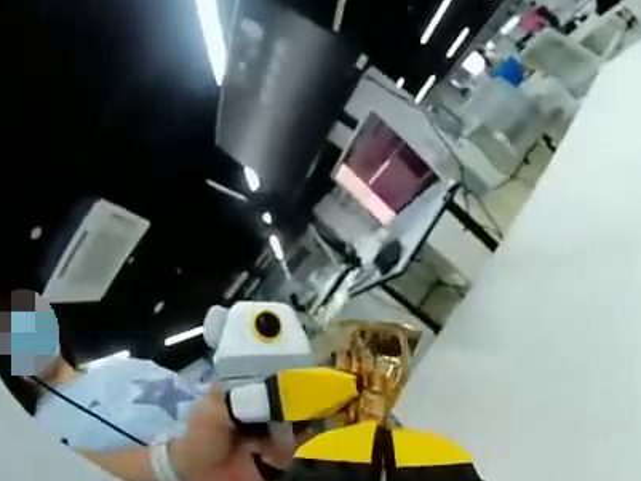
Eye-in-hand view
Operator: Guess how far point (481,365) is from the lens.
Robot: 0.4 m
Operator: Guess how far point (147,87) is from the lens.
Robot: 2.0 m
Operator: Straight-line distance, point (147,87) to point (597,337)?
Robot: 2.6 m
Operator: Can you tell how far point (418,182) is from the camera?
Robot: 0.7 m
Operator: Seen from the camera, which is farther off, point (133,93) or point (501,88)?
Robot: point (501,88)
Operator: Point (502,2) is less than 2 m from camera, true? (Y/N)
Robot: N
